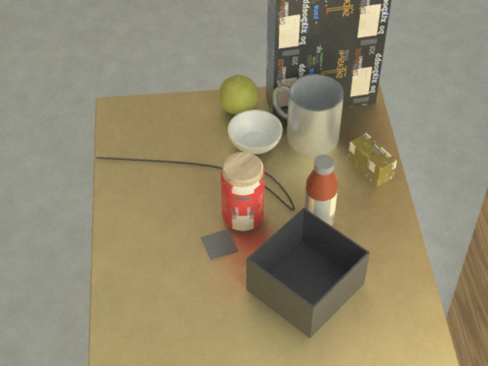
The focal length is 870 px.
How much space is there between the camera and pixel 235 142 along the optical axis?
1.487 m

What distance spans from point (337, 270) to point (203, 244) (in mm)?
214

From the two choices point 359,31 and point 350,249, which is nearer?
point 350,249

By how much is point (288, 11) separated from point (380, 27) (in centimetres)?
16.9

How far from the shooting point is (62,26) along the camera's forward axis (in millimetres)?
3192

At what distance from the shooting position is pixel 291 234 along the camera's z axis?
1.347 meters

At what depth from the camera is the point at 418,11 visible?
10.637 ft

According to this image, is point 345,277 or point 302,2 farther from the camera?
point 302,2

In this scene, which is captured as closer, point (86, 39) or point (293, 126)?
point (293, 126)

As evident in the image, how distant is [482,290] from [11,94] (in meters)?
1.717

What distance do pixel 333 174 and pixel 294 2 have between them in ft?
0.944

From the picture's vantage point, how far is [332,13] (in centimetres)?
141.9

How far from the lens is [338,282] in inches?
48.99

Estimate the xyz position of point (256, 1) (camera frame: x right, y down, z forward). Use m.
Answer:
(0.047, -0.679, 3.282)

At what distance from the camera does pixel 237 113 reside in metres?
1.556

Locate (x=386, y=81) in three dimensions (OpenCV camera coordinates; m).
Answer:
(0.489, -0.348, 2.993)

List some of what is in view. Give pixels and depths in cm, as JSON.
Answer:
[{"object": "bowl", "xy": [255, 131], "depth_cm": 154.9}]

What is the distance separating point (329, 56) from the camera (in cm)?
148.9
